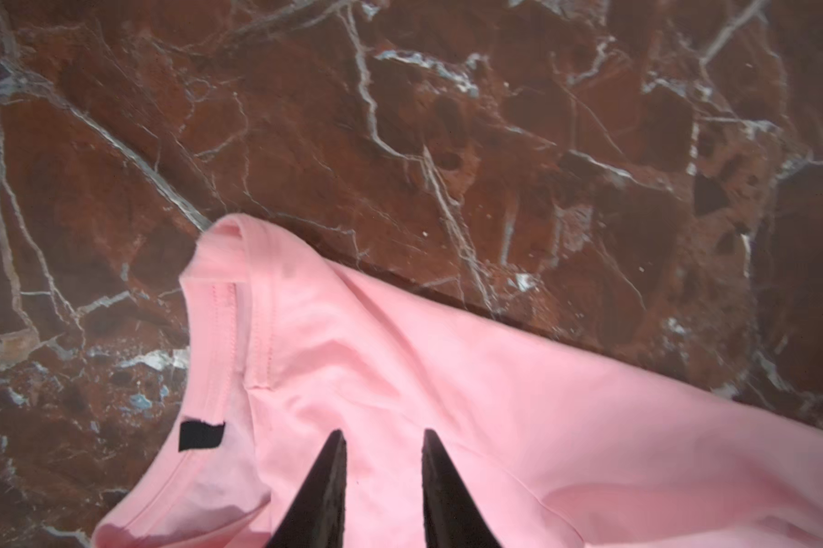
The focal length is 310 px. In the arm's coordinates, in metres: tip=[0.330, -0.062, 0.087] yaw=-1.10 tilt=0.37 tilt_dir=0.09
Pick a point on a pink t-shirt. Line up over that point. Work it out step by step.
Pink t-shirt: at (595, 453)
Where the gripper would land: (360, 358)
Offset right in the picture ≈ 0.151 m
Offset up in the picture ≈ -0.071 m
Picture right, in the arm's axes = (cos(yaw), sin(yaw)) = (cos(-1.10), sin(-1.10)) = (0.454, -0.891)
Picture up, in the arm's axes = (-sin(yaw), cos(yaw)) = (0.891, 0.454)
Move = offset right × picture right + offset up × picture up = 0.151 × (0.454, -0.891) + (-0.071) × (0.891, 0.454) = (0.005, -0.167) m
Target = tip + move = (0.330, -0.062) + (0.005, -0.167) = (0.335, -0.229) m
Length of the move = √(0.005² + (-0.167)²) = 0.167 m
Lined up to begin with (within 0.02 m)? 0.167 ≥ 0.02, so no
